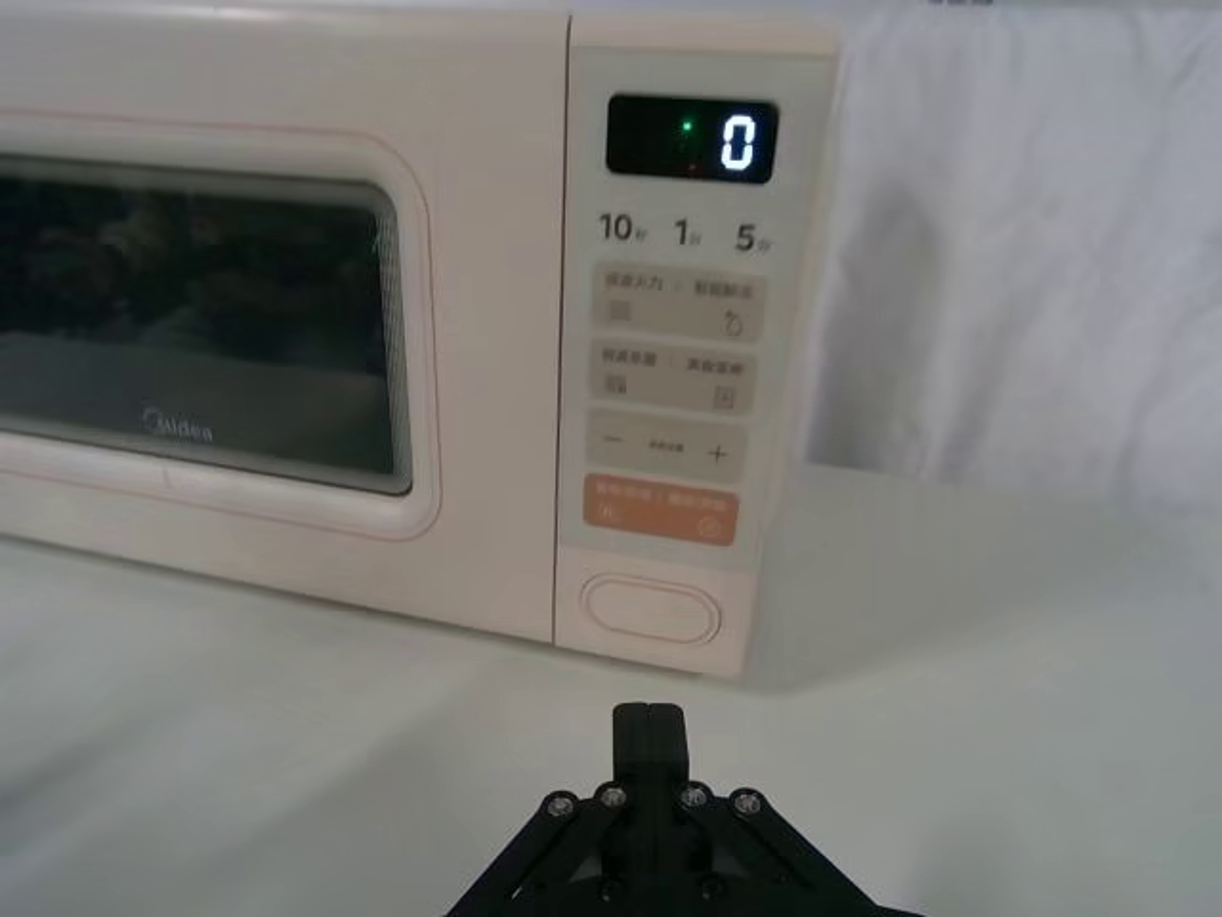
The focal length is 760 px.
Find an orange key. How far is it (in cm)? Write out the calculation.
Position in the image: (663, 509)
Edge pixels: (586, 498), (735, 520)
Span in pixels = sqrt((735 - 586)^2 + (520 - 498)^2) = 151 px
Actual span: about 5.7 cm
Distance from the camera = focal length * actual span / span in pixels = 760 * 5.7 / 151 = 28.7 cm
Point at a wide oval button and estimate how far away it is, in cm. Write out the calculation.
Position in the image: (650, 612)
Edge pixels: (580, 599), (720, 619)
Span in pixels = sqrt((720 - 580)^2 + (619 - 599)^2) = 141 px
Actual span: about 5.8 cm
Distance from the camera = focal length * actual span / span in pixels = 760 * 5.8 / 141 = 31.3 cm
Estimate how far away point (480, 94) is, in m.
0.240
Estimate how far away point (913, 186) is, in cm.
53.3
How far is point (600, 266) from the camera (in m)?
0.254
